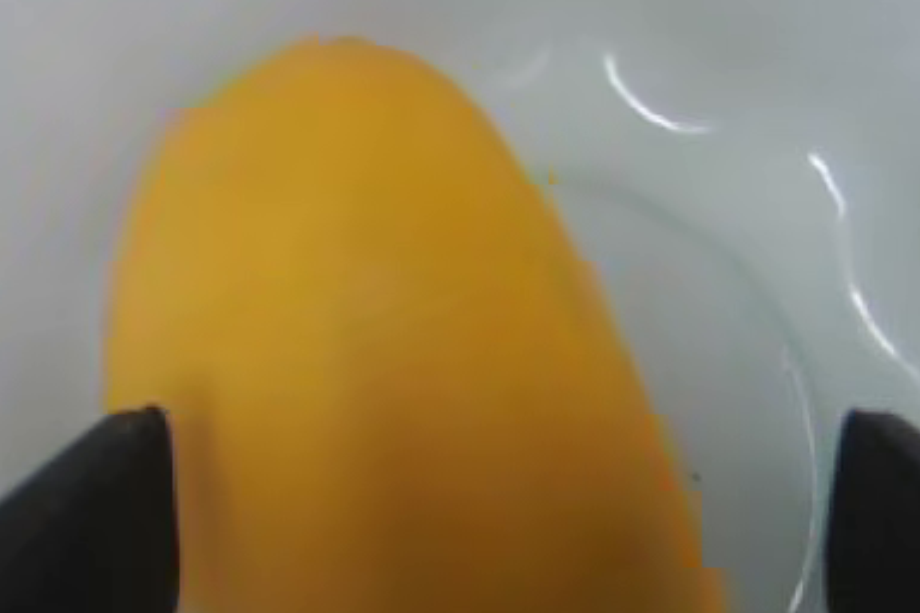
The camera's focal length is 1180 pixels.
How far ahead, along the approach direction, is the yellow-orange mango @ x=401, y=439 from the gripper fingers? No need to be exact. 1 cm
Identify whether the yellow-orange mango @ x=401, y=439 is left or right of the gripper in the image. left
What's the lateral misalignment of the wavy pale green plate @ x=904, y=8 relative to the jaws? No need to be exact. right: 6 cm
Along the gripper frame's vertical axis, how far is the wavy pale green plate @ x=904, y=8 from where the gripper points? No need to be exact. up: 4 cm
